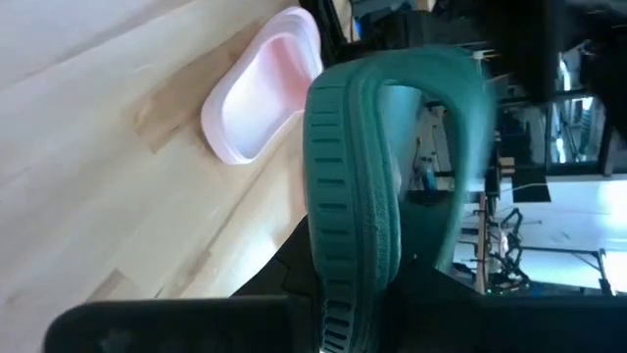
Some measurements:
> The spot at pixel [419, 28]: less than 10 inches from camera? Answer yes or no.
No
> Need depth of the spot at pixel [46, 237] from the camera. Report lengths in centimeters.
20.1 centimeters
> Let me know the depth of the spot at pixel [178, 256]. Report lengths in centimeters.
28.1 centimeters
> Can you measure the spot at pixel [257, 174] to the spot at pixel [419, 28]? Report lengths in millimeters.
298 millimeters
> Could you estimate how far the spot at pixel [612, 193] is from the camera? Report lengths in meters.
3.763 meters
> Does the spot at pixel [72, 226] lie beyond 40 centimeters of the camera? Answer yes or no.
No
